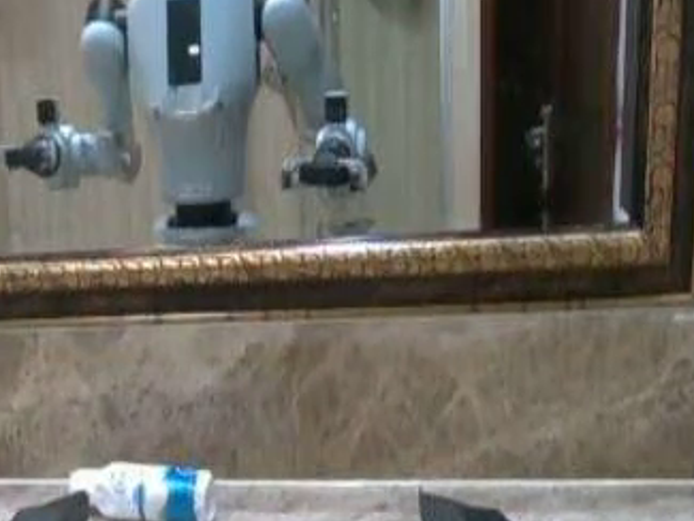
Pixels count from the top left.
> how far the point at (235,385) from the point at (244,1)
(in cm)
Straight line: 90.3 cm.
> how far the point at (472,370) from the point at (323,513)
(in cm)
Straight line: 17.2 cm.
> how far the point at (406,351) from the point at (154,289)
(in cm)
Straight line: 24.5 cm.
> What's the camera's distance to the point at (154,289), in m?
Roughly 0.655 m from the viewpoint.
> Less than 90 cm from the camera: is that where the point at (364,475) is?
Yep
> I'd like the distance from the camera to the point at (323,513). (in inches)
Its depth is about 25.2 in.
